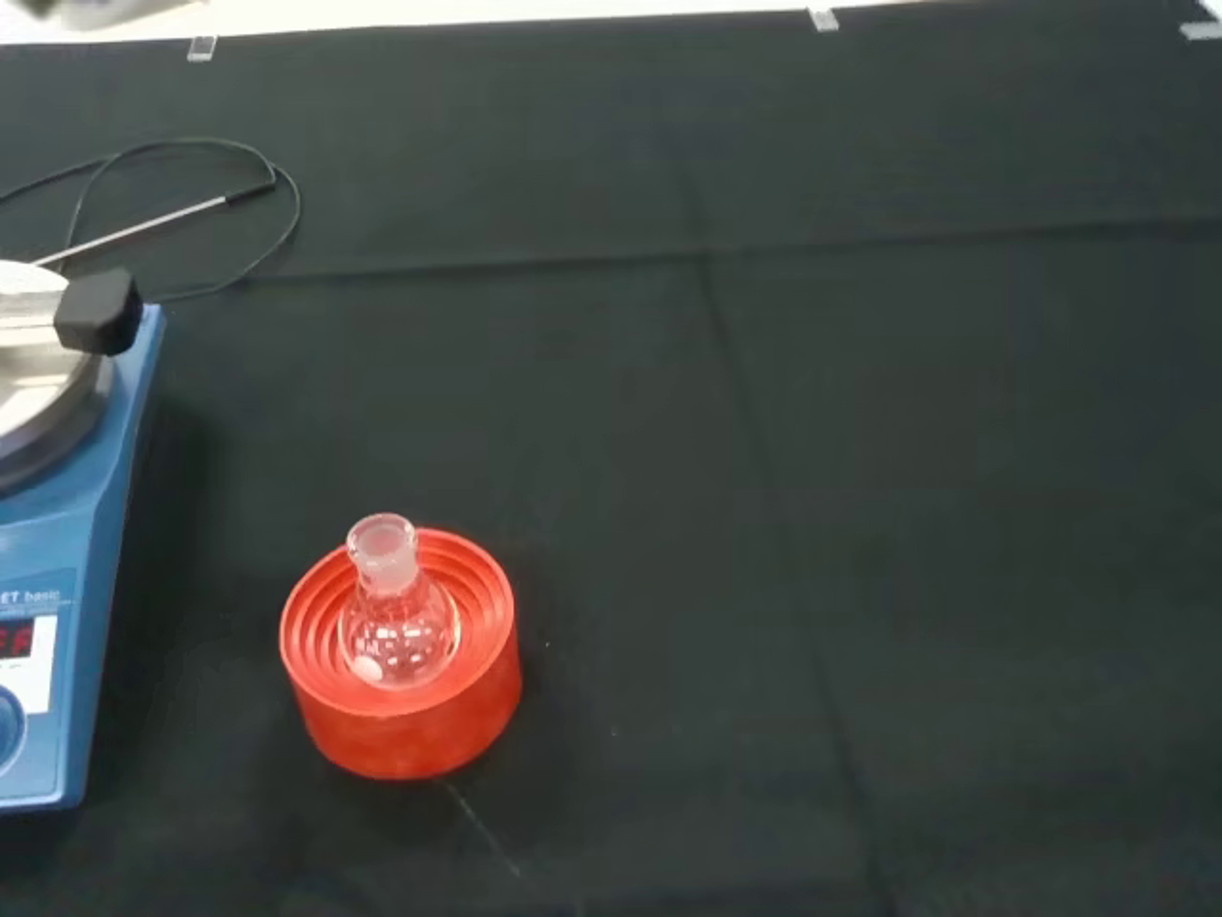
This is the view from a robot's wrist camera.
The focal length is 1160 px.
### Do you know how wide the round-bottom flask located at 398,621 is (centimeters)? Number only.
4.1

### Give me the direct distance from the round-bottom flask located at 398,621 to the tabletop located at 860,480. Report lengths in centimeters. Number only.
25.6

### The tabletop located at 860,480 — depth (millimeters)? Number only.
595

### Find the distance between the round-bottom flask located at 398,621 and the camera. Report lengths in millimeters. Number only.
459

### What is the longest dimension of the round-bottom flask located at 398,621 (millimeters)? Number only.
69

